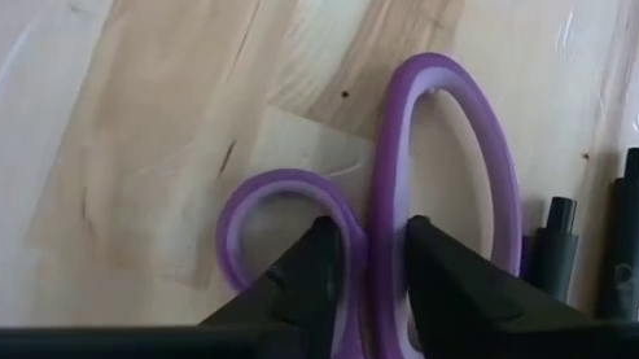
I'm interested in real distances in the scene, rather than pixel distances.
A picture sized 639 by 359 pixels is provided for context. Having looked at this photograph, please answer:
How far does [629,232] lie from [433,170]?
5.3cm

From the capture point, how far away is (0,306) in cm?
9.2

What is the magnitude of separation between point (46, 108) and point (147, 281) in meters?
0.044

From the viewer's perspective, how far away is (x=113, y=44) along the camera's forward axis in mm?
96

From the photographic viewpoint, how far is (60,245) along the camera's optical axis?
0.094 meters

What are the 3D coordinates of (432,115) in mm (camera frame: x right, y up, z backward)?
(30, 17, -109)

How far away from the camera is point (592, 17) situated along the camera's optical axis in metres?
0.107

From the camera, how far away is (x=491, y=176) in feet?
0.352

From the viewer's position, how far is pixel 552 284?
10.3 centimetres

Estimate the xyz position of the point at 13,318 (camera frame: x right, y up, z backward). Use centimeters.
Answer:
(-6.5, -3.0, -9.3)

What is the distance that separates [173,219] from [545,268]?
9.1 centimetres

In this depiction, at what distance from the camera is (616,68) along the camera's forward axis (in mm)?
108

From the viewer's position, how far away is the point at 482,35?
0.345ft

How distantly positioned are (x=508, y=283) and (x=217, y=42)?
79 mm

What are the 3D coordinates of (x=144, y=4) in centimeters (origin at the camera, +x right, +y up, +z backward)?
(-4.0, 4.0, -9.6)

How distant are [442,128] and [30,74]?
0.097 m

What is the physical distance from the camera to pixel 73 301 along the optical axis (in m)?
0.094

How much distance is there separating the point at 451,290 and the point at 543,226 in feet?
0.167
